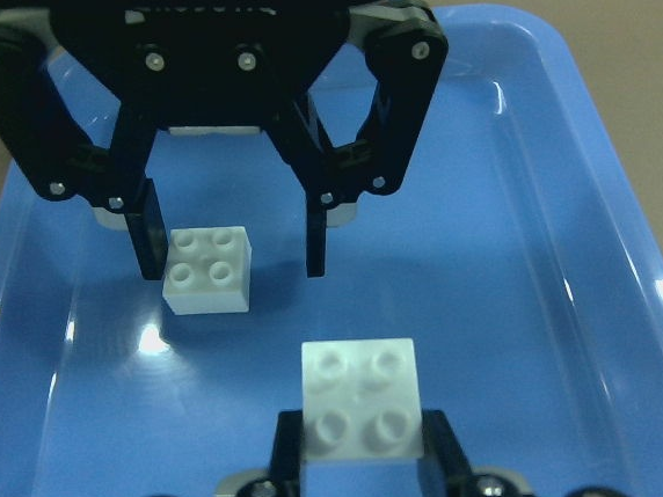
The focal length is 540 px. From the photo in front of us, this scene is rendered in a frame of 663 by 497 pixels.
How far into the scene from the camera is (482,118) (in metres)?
0.280

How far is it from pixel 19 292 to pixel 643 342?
0.239 meters

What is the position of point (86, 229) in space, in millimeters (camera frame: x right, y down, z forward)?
(-117, -9, 255)

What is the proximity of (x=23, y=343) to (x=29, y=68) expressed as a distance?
0.114 meters

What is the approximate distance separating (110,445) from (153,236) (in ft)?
0.268

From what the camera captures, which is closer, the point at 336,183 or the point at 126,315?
the point at 336,183

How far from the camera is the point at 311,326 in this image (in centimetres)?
22.6

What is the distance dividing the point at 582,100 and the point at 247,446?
20.9 centimetres

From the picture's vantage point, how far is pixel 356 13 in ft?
0.492

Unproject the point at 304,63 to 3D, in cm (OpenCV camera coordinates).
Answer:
(-0.8, -5.2, 15.1)

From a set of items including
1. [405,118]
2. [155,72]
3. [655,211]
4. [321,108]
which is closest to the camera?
[155,72]

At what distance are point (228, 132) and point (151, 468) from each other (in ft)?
0.419

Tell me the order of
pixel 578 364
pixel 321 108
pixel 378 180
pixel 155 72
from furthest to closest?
pixel 321 108
pixel 578 364
pixel 378 180
pixel 155 72

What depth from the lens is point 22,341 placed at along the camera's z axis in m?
0.210

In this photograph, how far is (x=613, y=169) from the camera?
22.3 centimetres

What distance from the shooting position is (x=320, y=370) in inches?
5.80

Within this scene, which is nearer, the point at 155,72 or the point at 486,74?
the point at 155,72

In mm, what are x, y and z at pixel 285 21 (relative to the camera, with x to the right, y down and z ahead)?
(-12, -60, 141)

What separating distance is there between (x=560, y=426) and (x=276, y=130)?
0.490 feet

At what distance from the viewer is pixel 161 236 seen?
8.73 inches

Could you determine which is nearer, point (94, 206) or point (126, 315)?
point (94, 206)

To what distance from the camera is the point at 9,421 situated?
0.645ft

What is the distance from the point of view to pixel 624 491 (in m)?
0.188
